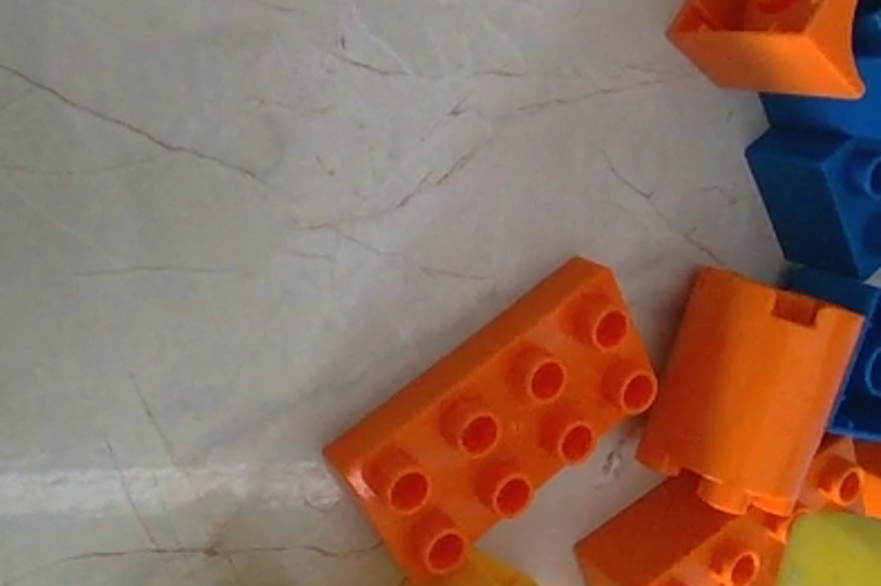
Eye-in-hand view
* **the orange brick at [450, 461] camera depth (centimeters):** 16.0
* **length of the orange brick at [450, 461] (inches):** 2.4
